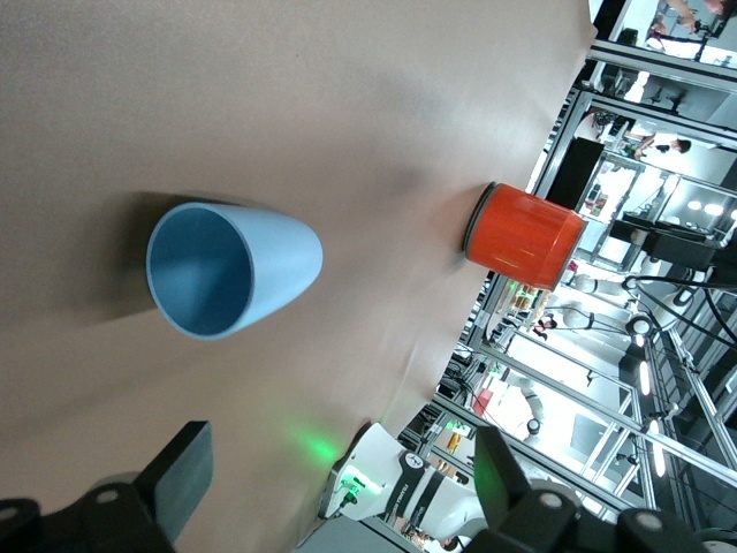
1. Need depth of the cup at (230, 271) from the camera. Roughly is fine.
About 32 cm
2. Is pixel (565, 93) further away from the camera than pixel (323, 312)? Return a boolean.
True
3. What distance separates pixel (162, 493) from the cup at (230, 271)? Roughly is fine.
About 22 cm
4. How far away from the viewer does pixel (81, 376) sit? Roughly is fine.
About 26 cm
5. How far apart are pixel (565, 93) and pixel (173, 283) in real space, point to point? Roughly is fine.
About 131 cm
